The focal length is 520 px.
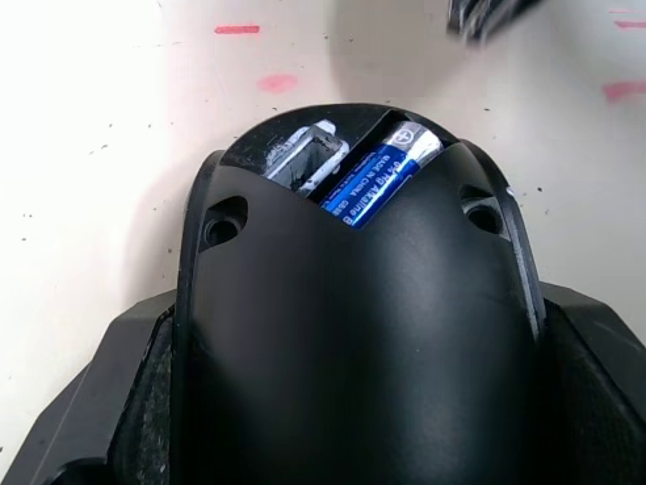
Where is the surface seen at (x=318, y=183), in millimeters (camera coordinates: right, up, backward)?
(-1, 10, -88)

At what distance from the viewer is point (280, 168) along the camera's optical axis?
3.58 inches

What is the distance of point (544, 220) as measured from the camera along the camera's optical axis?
0.365ft

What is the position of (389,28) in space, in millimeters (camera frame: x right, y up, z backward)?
(17, 54, -130)

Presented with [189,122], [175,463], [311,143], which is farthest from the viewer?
[189,122]

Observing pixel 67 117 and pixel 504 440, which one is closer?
pixel 504 440

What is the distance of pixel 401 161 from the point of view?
0.293 feet

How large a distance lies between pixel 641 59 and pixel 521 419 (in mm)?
100

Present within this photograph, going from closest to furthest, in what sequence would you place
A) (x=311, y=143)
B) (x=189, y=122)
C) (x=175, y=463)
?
(x=175, y=463) → (x=311, y=143) → (x=189, y=122)

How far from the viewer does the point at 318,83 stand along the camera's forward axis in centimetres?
12.4

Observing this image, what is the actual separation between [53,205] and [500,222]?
94 millimetres

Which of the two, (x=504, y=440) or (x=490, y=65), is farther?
(x=490, y=65)

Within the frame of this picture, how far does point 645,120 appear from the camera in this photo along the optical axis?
0.120 m

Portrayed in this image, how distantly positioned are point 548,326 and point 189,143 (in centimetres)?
8.4

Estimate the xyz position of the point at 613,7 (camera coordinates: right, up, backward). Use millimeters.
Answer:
(74, 60, -131)

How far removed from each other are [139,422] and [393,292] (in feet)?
0.130

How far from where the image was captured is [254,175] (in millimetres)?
90

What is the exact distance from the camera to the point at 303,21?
0.432 ft

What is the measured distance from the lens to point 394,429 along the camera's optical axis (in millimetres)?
70

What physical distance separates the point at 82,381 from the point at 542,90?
0.116 metres

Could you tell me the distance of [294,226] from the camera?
8.3 cm

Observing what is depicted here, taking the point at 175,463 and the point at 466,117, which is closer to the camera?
the point at 175,463
